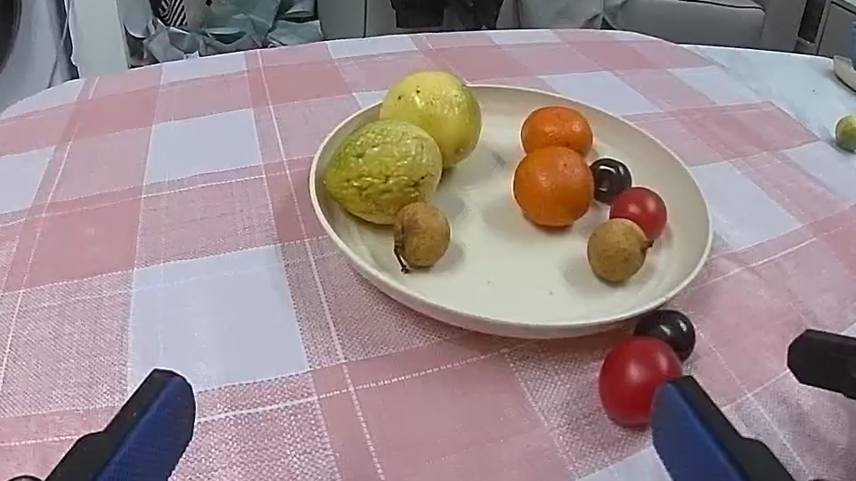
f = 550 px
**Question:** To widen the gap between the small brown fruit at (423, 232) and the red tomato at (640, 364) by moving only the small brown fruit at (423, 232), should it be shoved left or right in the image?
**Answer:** left

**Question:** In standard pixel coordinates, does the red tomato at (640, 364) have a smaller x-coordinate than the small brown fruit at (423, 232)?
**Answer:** no

